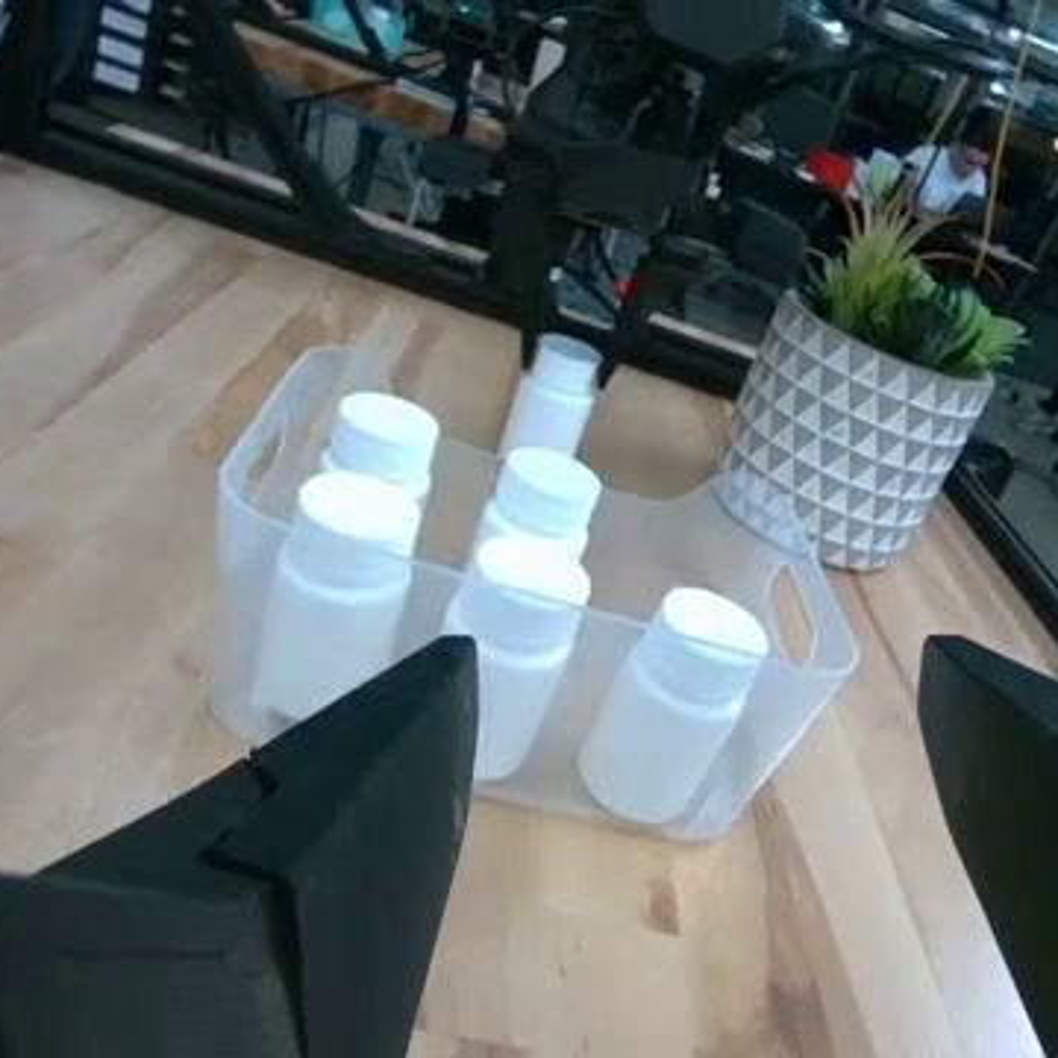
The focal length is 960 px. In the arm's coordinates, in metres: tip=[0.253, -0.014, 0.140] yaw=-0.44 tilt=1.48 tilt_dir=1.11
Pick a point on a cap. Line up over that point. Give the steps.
Cap: pixel (706, 642)
Spot straight below the gripper: below the picture
Gap right in the picture ≈ 0.038 m
Gap up in the picture ≈ 0.145 m
Picture right, in the arm's axes = (cos(yaw), sin(yaw)) = (cos(-0.44), sin(-0.44)) = (0.905, -0.426)
Picture up, in the arm's axes = (-sin(yaw), cos(yaw)) = (0.426, 0.905)
Move = gap right × picture right + gap up × picture up = 0.038 × (0.905, -0.426) + 0.145 × (0.426, 0.905) = (0.096, 0.115) m
New position = tip + move = (0.253, -0.014) + (0.096, 0.115) = (0.349, 0.101) m
Length of the move = √(0.096² + 0.115²) = 0.150 m
Lined up to begin with (within 0.02 m)? 0.150 ≥ 0.02, so no
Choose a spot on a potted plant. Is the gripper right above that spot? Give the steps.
Potted plant: pixel (868, 383)
Spot straight below the gripper: below the picture
Gap right in the picture ≈ 0.134 m
Gap up in the picture ≈ 0.395 m
Picture right, in the arm's axes = (cos(yaw), sin(yaw)) = (cos(-0.44), sin(-0.44)) = (0.905, -0.426)
Picture up, in the arm's axes = (-sin(yaw), cos(yaw)) = (0.426, 0.905)
Move = gap right × picture right + gap up × picture up = 0.134 × (0.905, -0.426) + 0.395 × (0.426, 0.905) = (0.290, 0.300) m
New position = tip + move = (0.253, -0.014) + (0.290, 0.300) = (0.543, 0.286) m
Length of the move = √(0.290² + 0.300²) = 0.417 m
Lined up (within 0.02 m)? 0.417 ≥ 0.02, so no
